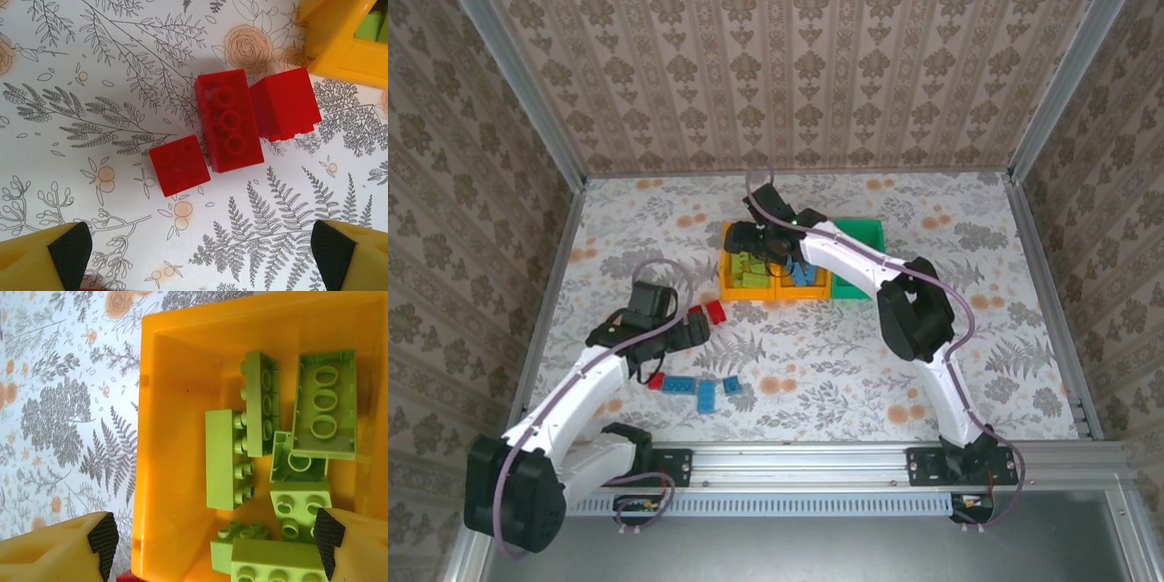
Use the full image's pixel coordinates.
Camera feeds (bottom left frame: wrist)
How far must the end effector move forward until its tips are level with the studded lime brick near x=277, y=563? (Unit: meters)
approximately 0.018 meters
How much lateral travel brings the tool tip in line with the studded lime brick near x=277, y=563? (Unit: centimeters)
3.2 centimeters to the right
